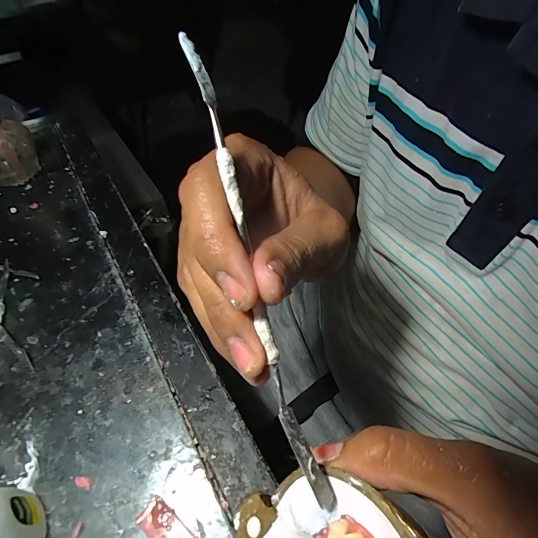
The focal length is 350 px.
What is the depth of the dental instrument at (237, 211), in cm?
13.2
